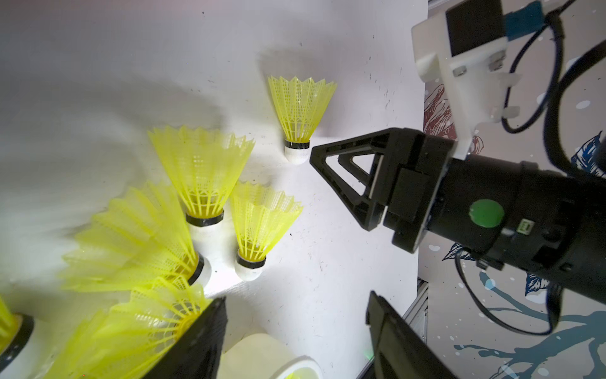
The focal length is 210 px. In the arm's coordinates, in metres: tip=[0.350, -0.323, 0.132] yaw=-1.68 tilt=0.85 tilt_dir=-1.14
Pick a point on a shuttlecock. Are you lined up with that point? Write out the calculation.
Shuttlecock: at (301, 99)
Going straight down, the gripper lands at: (204, 243)
Offset right in the picture: about 0.072 m
Offset up in the picture: about 0.116 m
Picture right, in the arm's axes = (cos(yaw), sin(yaw)) = (cos(-1.68), sin(-1.68)) = (-0.109, -0.994)
Picture up, in the arm's axes = (-sin(yaw), cos(yaw)) = (0.994, -0.109)
Move = offset right * picture right + offset up * picture up = 0.072 * (-0.109, -0.994) + 0.116 * (0.994, -0.109) = (0.107, -0.084) m
New position = tip + move = (0.350, -0.323) + (0.107, -0.084) = (0.457, -0.407) m
Length of the move = sqrt(0.107^2 + (-0.084)^2) = 0.136 m
Lined up (within 0.02 m)? 0.136 >= 0.02, so no
